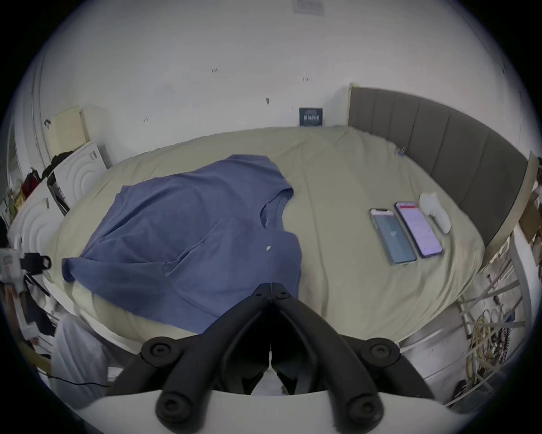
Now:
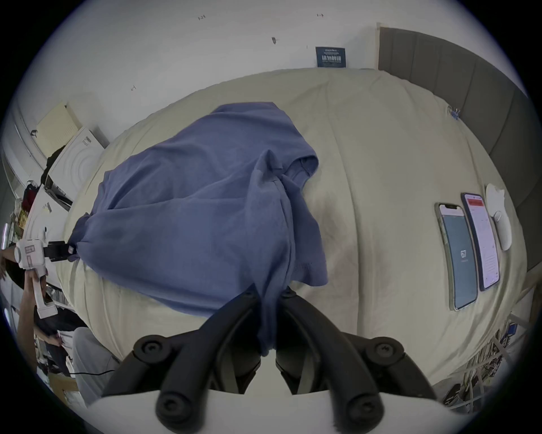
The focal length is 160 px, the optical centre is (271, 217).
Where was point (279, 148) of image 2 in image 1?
[270, 185]
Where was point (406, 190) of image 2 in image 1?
[347, 204]
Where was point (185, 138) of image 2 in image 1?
[208, 173]
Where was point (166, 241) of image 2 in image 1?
[199, 230]
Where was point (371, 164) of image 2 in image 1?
[325, 193]
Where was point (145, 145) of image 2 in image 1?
[163, 173]
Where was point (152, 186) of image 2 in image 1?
[183, 200]
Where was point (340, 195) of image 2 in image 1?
[305, 208]
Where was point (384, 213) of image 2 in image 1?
[331, 215]
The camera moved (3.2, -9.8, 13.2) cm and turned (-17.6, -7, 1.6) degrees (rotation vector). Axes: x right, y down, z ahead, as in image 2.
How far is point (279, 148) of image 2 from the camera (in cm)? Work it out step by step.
Match in image 1: (270, 185)
Lens distortion: small
Without the rotation = (270, 185) rotated by (17.6, 7, -1.6) degrees = (289, 128)
Shift in y = 128 − 148 = -20 px
Pixels from centre = 128 − 217 = -89 px
Depth = (focal length × move down − pixels from centre × move ahead) ÷ shift = (160 × (-9.8) − (-89) × 13.2) ÷ (-20) = (-1568 − (-1174.8)) ÷ (-20) = -393.2 ÷ (-20) = 19.7 cm
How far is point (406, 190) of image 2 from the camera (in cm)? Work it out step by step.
Match in image 1: (347, 204)
Lens distortion: too large to triangulate
Estimated depth ≈ 16.0 cm
